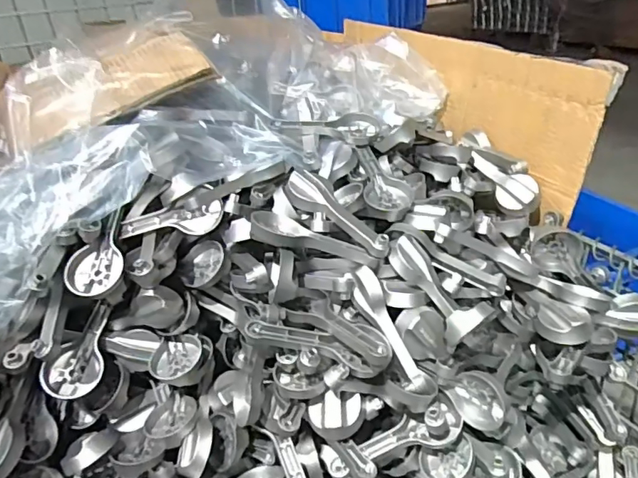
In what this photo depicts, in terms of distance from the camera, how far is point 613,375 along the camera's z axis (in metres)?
0.59

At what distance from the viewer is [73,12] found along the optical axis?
0.94 m

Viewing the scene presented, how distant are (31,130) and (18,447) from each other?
1.069 feet

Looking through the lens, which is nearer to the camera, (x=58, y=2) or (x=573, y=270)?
(x=573, y=270)

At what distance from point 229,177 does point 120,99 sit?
156 millimetres

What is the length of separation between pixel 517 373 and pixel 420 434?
0.16 metres

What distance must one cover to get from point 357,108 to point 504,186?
24.9 cm

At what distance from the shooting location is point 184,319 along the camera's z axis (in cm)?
58.7

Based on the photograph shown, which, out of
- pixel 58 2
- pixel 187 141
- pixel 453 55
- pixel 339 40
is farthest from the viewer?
pixel 339 40

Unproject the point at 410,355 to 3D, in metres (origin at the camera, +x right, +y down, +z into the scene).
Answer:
(0.095, 0.119, 0.527)

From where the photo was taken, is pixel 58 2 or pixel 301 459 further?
pixel 58 2

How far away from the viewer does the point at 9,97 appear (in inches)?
23.02

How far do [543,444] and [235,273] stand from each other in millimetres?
437

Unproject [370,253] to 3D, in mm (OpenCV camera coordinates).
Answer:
(55, 15, 540)

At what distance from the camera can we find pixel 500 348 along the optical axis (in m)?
0.61

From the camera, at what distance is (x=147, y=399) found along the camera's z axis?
619 mm

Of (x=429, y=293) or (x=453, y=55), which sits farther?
(x=453, y=55)

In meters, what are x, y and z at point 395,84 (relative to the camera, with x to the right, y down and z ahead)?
(0.119, -0.242, 0.784)

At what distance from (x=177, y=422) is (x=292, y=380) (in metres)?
0.15

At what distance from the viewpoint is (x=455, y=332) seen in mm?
488

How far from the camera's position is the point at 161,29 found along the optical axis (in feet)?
2.30

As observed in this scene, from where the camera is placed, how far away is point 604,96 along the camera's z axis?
1.915ft

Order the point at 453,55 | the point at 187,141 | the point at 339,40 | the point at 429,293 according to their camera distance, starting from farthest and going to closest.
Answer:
the point at 339,40 → the point at 453,55 → the point at 187,141 → the point at 429,293
